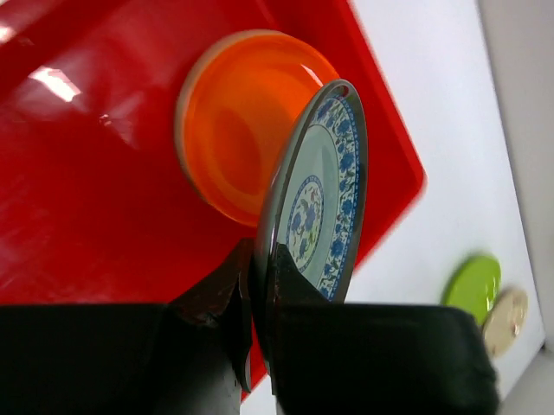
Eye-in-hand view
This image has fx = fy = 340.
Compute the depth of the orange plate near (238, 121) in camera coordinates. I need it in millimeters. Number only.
262

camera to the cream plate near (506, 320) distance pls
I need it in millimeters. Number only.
687

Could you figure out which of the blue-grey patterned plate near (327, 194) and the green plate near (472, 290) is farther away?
green plate

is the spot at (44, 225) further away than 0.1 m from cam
Yes.

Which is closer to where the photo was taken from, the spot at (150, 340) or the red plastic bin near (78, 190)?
spot at (150, 340)

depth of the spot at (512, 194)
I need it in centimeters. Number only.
57

